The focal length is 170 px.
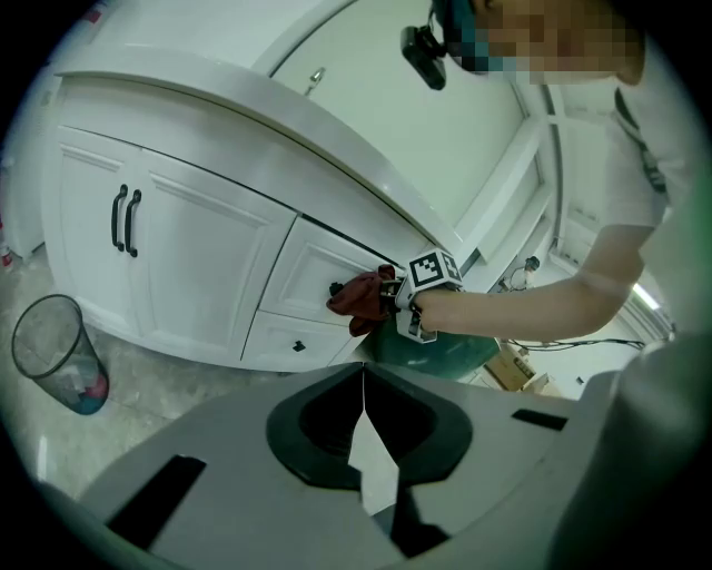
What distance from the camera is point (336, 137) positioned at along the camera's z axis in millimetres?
169

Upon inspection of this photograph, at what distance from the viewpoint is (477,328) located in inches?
9.04

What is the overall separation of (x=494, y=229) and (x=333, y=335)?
1850 millimetres

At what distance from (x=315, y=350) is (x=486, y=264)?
203.2 cm

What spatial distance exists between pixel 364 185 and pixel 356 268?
167 mm

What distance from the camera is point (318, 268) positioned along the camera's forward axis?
32.3cm

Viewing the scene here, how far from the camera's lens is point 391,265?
1.251 ft

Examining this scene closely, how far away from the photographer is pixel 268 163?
188mm

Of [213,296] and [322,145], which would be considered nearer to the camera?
[322,145]

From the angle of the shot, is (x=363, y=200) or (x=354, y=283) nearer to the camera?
(x=363, y=200)

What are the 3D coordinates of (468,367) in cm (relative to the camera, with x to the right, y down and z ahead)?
(48.1, 36.7, 60.7)

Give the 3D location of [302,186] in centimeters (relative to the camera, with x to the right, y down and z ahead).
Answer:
(-8.4, -14.6, 22.5)

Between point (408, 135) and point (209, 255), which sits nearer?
point (209, 255)

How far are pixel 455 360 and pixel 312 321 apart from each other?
0.640m

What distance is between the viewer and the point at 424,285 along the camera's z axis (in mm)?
276

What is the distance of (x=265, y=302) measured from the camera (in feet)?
1.042

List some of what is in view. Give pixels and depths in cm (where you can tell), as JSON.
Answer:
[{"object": "white sink cabinet", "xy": [188, 268]}, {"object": "cloth", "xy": [358, 298], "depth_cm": 36.5}]

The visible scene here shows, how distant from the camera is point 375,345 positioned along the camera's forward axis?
958 mm
